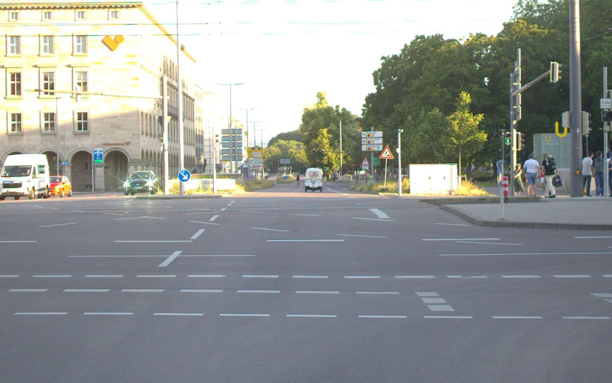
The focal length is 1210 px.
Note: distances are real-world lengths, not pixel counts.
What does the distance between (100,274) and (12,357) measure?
696cm

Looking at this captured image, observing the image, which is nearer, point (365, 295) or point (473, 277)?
point (365, 295)

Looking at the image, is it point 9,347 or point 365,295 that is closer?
point 9,347

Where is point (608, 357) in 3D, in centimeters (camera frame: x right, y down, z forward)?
(253, 138, 1013)

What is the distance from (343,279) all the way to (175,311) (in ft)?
13.4

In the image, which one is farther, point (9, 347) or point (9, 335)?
point (9, 335)

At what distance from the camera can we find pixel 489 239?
22.7 metres

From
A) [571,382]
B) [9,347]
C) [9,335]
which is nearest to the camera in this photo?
[571,382]

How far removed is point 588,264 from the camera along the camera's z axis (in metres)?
18.0

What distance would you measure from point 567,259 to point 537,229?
21.4ft

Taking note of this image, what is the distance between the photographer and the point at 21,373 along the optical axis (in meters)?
8.93

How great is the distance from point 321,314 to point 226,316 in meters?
0.97

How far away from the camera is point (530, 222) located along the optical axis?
2577 cm

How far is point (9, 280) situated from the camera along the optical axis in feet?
52.5

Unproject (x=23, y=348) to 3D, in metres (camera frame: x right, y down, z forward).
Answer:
(-2.37, 1.30, 10.11)

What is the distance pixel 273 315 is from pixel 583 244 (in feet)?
33.6

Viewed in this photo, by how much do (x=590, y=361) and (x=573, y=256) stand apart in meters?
9.57

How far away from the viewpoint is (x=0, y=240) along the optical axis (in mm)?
23469

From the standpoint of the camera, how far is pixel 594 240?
22.1 metres

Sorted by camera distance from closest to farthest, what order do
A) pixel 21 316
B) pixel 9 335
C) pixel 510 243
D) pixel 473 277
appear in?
pixel 9 335
pixel 21 316
pixel 473 277
pixel 510 243

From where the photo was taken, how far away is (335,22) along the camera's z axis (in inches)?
1423

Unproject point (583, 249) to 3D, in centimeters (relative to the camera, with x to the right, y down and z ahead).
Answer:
(470, 97, 2051)

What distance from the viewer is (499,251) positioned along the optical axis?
20.3 meters
